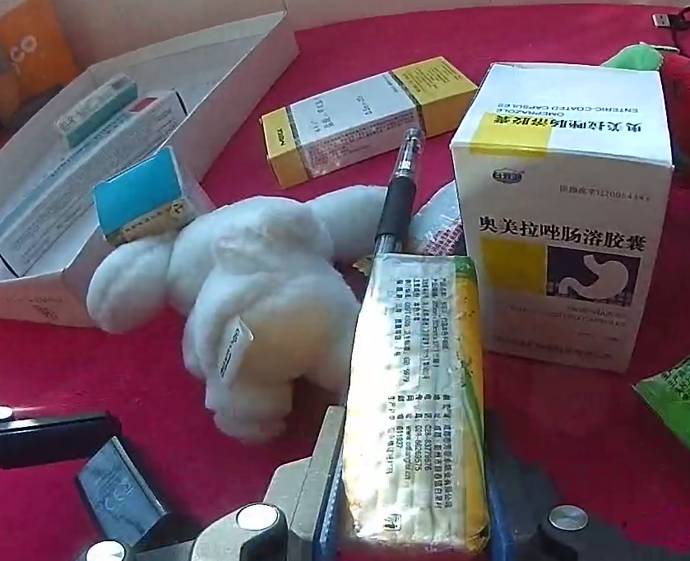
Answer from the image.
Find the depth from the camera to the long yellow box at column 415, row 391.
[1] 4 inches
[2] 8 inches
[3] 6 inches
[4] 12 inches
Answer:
1
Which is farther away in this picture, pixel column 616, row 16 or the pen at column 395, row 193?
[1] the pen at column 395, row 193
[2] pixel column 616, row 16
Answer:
2
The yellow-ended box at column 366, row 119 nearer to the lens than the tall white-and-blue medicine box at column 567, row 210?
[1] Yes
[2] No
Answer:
2
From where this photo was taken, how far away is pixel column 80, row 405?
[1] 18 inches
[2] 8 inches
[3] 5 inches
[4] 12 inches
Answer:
2
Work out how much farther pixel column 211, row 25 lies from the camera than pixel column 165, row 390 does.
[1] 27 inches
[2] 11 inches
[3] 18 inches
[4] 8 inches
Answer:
2
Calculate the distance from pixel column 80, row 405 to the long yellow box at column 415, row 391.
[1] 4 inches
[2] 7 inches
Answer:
2
